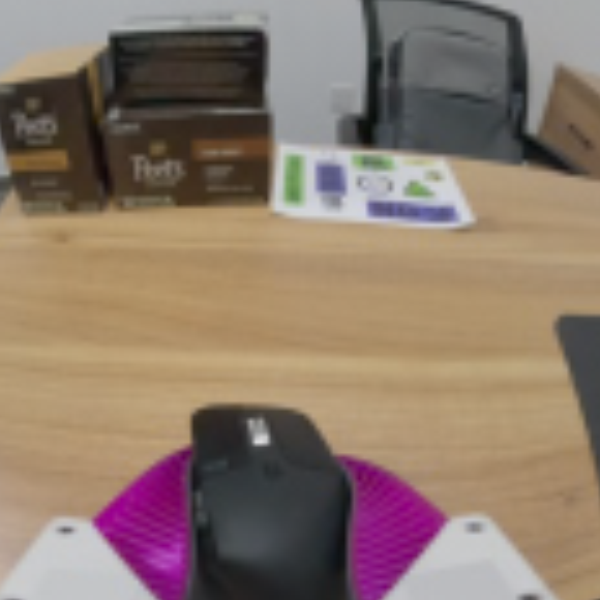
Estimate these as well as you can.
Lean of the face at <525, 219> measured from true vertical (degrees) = 90
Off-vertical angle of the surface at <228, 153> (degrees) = 2
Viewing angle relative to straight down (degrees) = 43
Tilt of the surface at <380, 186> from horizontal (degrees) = 2
